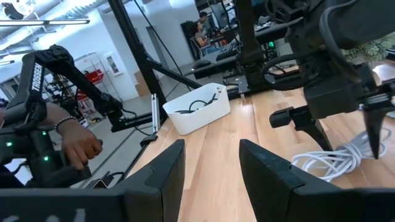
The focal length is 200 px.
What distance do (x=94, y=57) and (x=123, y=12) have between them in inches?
187.46

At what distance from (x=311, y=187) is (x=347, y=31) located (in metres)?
0.212

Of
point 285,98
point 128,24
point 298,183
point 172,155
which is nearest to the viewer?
point 298,183

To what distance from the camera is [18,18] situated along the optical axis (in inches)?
139.19

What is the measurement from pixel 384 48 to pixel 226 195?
0.493 metres

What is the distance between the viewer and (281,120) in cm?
31.6

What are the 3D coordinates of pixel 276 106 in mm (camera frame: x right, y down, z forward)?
(223, -16, 554)

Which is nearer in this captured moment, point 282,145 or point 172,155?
point 172,155

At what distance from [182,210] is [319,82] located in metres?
0.285

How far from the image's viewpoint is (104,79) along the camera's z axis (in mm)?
5047

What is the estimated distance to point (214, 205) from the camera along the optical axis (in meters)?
0.325

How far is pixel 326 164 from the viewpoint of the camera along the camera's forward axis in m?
0.294

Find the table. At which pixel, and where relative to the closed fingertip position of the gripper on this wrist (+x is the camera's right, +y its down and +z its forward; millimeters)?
(211,155), offset (25, 79, 347)

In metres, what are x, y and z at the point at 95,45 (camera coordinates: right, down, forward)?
(-2.361, -1.562, 4.688)

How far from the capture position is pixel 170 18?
4917 millimetres

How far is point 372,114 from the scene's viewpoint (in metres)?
0.248

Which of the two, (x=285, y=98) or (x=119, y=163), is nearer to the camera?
(x=285, y=98)

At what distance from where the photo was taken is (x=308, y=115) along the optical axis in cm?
30.1
